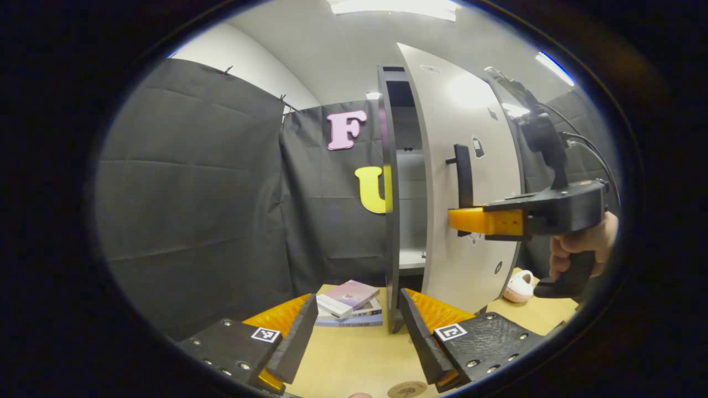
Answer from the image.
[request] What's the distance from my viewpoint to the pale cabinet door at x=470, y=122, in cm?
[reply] 31.2
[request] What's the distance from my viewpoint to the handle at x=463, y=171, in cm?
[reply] 27.3
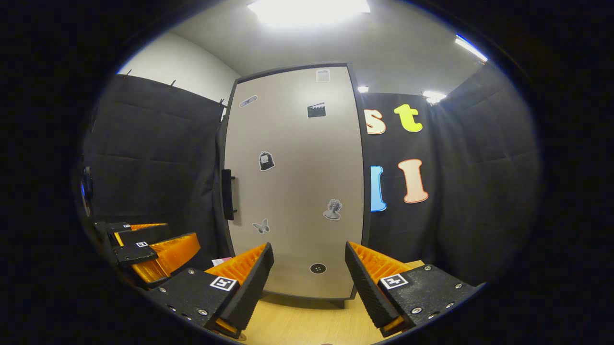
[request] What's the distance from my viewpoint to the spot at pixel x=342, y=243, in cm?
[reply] 32.4
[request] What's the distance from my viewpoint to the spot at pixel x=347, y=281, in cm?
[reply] 31.3
